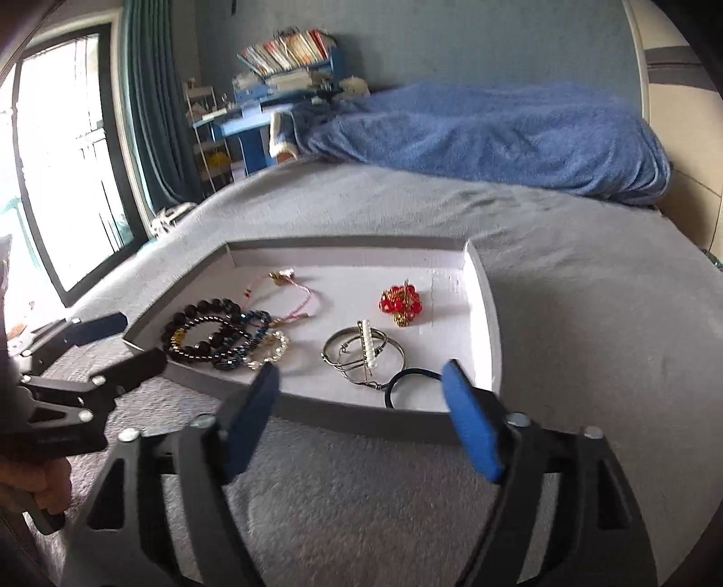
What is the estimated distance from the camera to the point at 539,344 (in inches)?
7.21

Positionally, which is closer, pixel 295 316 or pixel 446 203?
pixel 295 316

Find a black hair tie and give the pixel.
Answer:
(407, 386)

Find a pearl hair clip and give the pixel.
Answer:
[367, 341]

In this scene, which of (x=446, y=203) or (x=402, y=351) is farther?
(x=446, y=203)

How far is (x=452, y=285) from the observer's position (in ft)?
0.823

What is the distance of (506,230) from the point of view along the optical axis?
354mm

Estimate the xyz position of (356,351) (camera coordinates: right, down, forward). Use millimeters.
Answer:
(-1, 40, 199)

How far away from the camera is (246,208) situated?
0.546 meters

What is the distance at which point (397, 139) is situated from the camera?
0.773m

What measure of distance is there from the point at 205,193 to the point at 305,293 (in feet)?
6.786

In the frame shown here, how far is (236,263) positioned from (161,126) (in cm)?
185.6

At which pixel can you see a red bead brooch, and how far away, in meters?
(401, 305), 0.219 meters

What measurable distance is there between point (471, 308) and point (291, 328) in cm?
15.2

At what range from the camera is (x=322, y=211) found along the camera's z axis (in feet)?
1.562

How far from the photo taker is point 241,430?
70 millimetres

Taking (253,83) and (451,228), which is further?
(253,83)

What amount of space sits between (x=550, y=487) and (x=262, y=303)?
277 mm

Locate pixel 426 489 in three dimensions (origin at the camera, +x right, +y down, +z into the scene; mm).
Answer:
(35, 100, 115)

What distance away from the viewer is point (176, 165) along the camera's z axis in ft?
4.968
